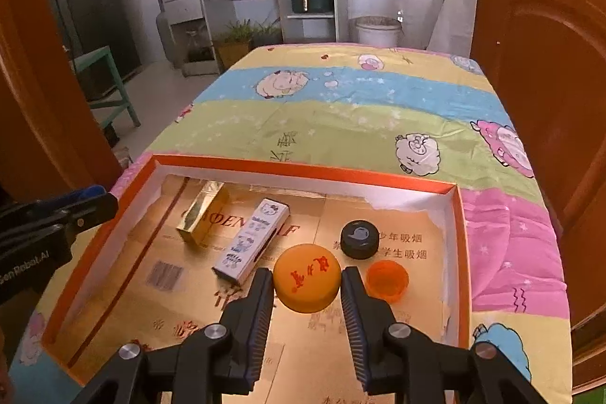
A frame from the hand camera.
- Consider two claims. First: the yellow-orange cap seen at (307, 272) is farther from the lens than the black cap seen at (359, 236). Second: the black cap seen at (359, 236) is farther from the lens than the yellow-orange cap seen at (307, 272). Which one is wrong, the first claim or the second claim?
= the first claim
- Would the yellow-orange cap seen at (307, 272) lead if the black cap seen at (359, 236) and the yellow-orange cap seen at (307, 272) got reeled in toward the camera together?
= yes
